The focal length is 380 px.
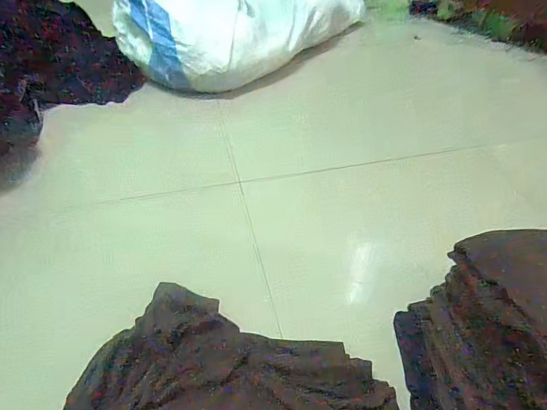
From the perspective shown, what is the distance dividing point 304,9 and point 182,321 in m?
0.989

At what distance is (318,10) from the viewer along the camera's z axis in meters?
1.164

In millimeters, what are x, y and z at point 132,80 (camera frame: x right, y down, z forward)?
(-403, -353, 1103)

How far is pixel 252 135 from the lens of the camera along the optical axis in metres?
0.936

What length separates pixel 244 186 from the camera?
842mm

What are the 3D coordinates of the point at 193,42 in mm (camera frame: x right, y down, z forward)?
(-206, -416, 1008)

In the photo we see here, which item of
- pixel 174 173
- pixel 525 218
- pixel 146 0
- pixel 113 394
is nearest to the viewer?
pixel 113 394

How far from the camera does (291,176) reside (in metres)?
0.856

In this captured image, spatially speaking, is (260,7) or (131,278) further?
(260,7)

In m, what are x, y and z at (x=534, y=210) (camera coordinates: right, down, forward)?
(0.491, 0.011, 0.718)

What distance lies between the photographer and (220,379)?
49.3 centimetres

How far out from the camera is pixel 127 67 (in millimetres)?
1114

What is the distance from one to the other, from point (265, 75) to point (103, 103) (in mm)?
450

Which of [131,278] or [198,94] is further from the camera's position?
[198,94]

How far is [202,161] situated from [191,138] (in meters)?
0.083

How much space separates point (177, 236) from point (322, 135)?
40.3 cm

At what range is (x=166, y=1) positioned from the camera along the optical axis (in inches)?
40.82

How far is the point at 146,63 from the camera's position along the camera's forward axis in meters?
1.079

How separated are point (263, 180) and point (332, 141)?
181 millimetres

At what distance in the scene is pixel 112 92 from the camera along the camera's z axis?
107.3 cm

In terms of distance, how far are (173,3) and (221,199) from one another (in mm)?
569

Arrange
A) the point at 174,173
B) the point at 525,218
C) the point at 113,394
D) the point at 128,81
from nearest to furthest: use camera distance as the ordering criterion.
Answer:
the point at 113,394 → the point at 525,218 → the point at 174,173 → the point at 128,81

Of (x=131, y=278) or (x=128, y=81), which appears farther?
(x=128, y=81)
